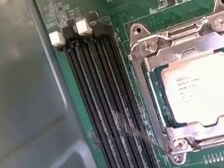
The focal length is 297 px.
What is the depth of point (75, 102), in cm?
22.1
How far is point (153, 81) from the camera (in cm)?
19.9
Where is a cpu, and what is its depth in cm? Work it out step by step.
Position in the image: (200, 88)
Opposite edges: (190, 58), (212, 123)
Size in the image = √((212 − 190)² + (123 − 58)²) = 69 px
Physical size ≈ 4.5 cm
Distance from the camera = focal length × physical size ÷ size in the image = 297 × 4.5 ÷ 69 = 19.4 cm
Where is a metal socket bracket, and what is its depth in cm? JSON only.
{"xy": [185, 47], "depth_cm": 18.3}
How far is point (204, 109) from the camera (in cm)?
19.1
